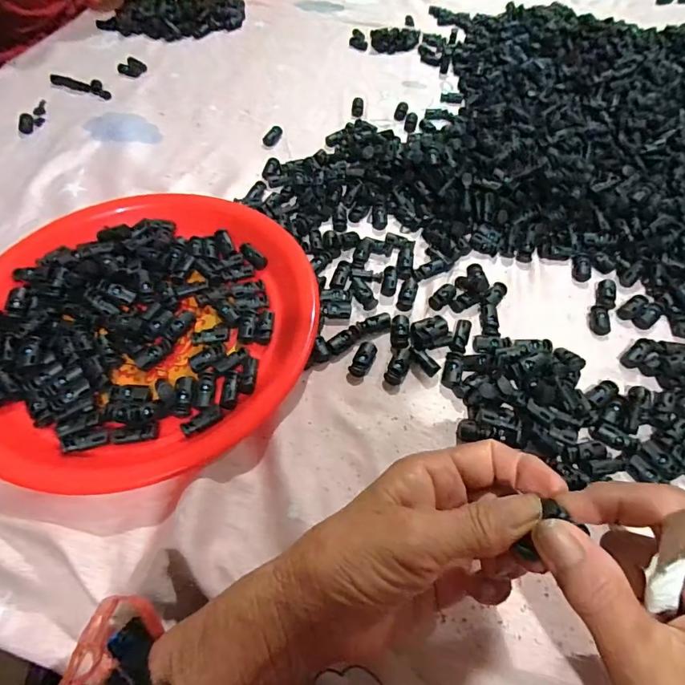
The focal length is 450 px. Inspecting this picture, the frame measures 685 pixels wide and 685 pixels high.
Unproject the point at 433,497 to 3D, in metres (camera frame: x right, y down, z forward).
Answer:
(0.044, 0.075, 0.218)

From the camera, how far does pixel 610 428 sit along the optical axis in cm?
30.5

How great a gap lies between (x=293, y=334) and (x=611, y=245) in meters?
0.292

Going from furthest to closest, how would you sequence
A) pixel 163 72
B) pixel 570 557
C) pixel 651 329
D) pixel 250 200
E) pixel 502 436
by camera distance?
pixel 163 72
pixel 250 200
pixel 651 329
pixel 502 436
pixel 570 557

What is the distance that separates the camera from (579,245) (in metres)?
0.405

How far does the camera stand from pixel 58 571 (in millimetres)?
268

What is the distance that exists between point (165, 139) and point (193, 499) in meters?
0.403

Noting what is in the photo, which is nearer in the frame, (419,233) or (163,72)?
(419,233)

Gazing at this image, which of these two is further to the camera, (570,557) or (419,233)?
(419,233)

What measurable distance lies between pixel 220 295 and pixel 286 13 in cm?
56.1

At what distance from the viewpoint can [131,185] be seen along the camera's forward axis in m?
0.443

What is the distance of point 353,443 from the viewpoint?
306 millimetres

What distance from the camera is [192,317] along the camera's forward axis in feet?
1.155

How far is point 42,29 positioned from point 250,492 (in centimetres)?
81.6

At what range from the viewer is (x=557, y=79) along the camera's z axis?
560mm

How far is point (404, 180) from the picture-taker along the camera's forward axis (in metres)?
0.441

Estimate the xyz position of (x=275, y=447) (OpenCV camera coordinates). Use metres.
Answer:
(-0.044, 0.069, 0.295)

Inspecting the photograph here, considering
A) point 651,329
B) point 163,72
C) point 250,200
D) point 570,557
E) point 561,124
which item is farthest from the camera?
point 163,72

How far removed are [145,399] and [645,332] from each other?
0.387 meters

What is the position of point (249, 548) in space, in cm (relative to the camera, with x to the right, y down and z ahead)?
(-5.5, 12.2, 26.8)

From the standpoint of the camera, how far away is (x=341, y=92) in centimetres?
56.3

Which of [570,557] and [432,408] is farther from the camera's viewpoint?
[432,408]

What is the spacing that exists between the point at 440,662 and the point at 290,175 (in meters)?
0.415
